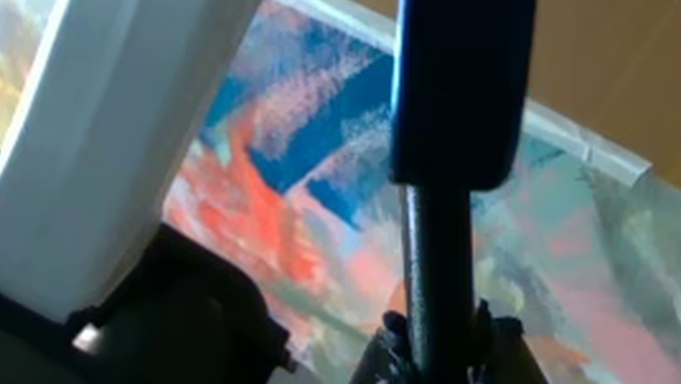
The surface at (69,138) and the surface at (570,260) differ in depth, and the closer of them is the surface at (69,138).
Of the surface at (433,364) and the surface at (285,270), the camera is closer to the surface at (433,364).
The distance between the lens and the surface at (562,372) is 106.8cm.
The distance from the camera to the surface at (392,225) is 104.2cm.
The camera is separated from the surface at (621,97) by 82.8cm.
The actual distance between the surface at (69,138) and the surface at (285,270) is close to 88.3cm.
